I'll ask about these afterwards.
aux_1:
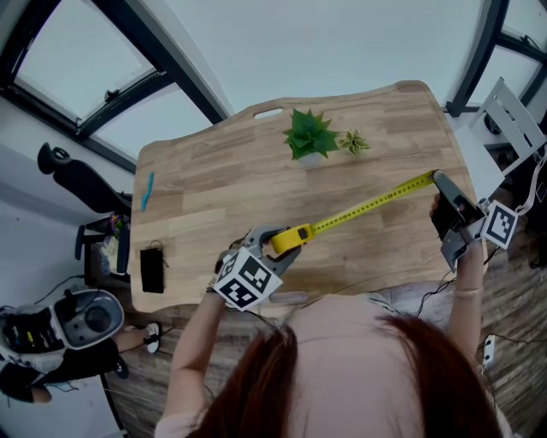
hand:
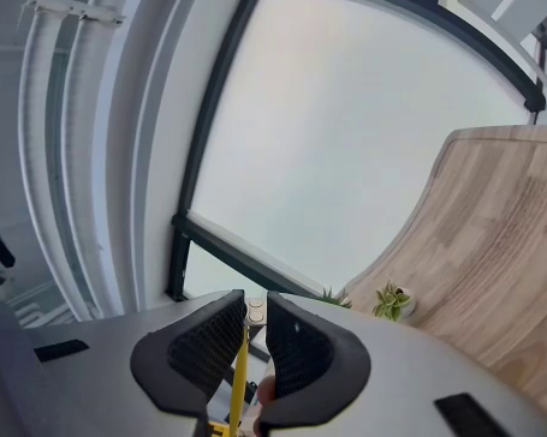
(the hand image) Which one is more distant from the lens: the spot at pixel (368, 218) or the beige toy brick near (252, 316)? The spot at pixel (368, 218).
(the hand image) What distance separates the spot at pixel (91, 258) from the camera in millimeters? 804 millimeters.
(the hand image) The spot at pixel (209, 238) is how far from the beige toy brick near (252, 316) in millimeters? 1103 millimeters.
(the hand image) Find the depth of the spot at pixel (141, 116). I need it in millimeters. 675 millimeters.
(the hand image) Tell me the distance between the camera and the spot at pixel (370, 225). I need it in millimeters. 901 millimeters.
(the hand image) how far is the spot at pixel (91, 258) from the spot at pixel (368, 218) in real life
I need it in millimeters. 1624 millimeters.
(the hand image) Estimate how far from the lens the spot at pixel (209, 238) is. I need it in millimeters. 1134 millimeters.
